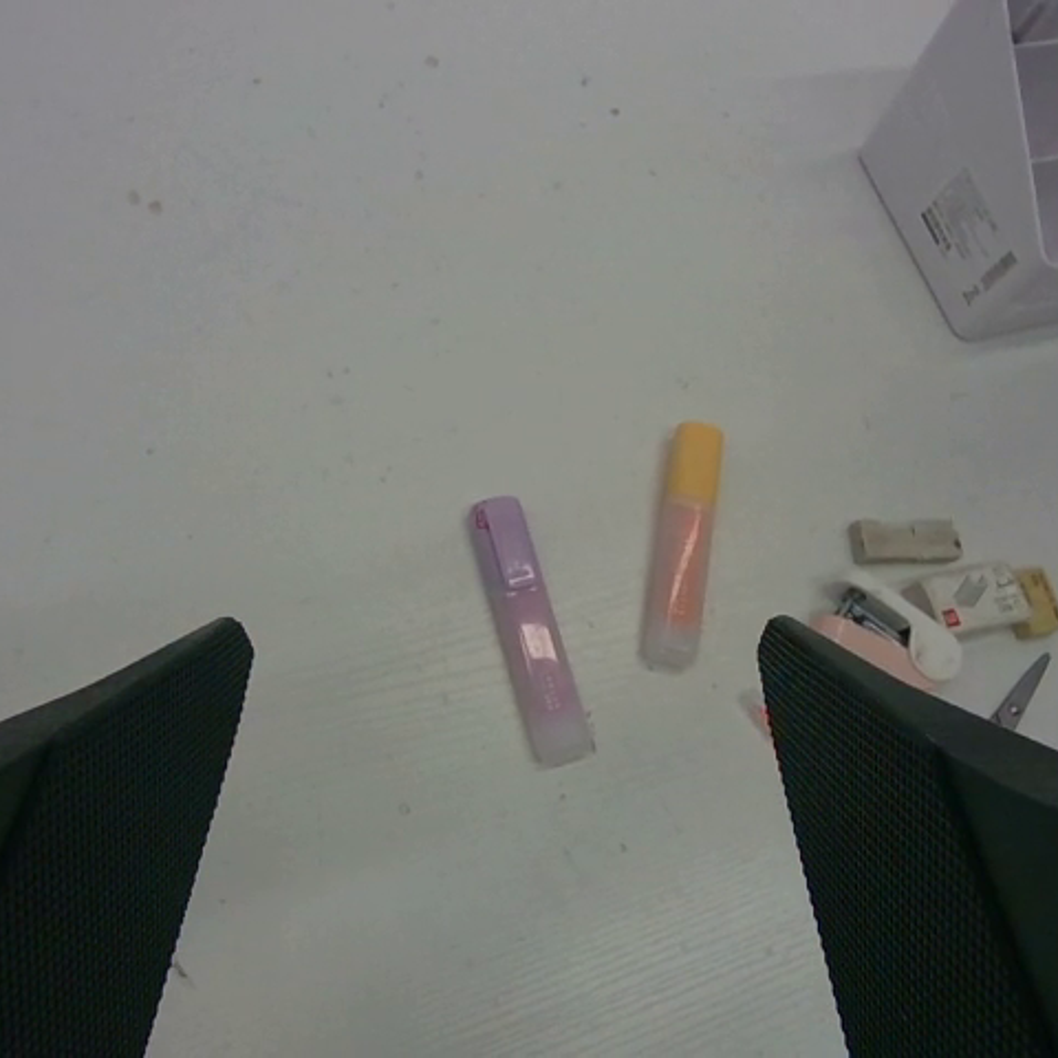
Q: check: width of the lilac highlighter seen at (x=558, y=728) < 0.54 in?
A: No.
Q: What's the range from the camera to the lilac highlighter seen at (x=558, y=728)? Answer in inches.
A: 14.1 in from the camera.
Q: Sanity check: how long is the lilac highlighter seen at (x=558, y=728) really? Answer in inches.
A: It's about 4.6 in long.
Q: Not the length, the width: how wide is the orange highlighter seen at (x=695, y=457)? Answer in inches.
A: I'd put it at 1.0 in.
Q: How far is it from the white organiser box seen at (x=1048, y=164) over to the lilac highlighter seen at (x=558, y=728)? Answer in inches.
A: That's roughly 14.5 in.
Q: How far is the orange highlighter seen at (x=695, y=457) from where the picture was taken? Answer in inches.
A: I'd estimate 16.0 in.
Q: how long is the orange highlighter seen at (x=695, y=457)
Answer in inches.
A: 4.6 in end to end.
